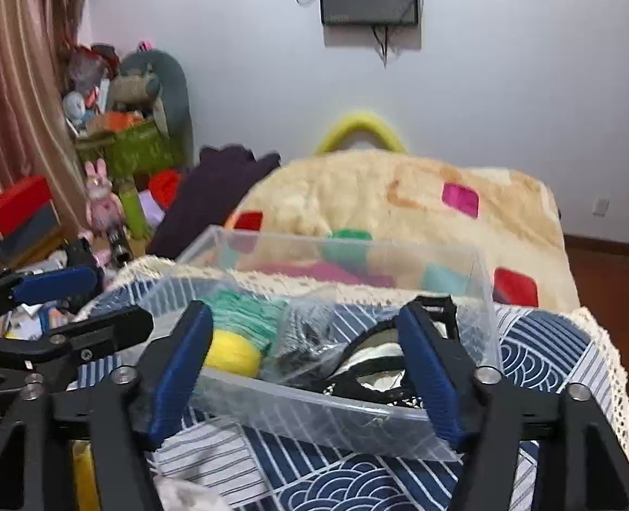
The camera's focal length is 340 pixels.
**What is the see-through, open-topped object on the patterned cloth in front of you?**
It is a clear plastic storage box with several items inside.

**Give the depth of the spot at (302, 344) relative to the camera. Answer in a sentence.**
Relative to the camera, the spot at (302, 344) sits at a depth of 229 millimetres.

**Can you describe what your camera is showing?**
Black and blue grippers are on either side of a clear plastic container of assorted items on a blue and white patterned cloth, with a beige blanket and a cluttered corner behind it.

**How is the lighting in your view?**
Indoor and fairly even.

